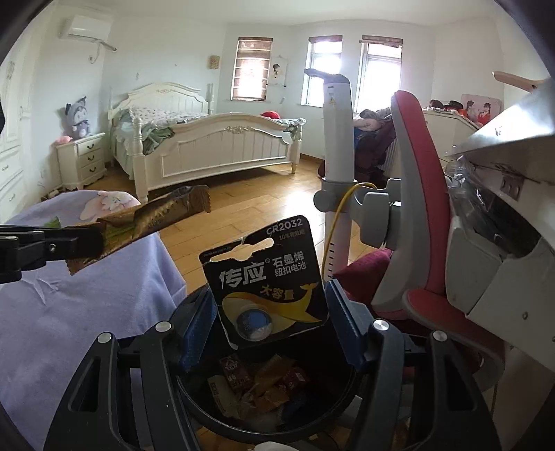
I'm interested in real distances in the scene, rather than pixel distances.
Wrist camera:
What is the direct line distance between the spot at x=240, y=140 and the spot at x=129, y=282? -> 187.0 centimeters
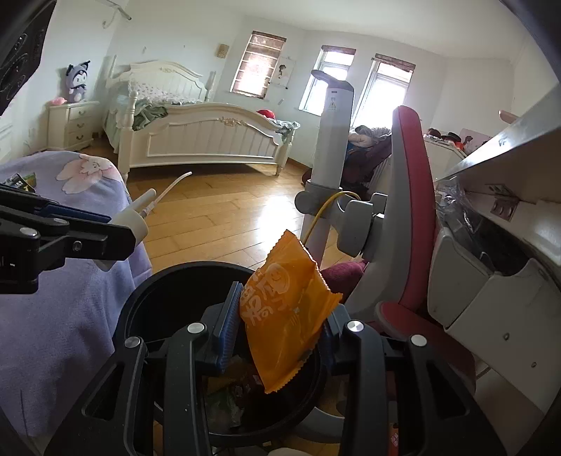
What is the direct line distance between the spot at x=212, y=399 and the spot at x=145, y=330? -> 23.6 centimeters
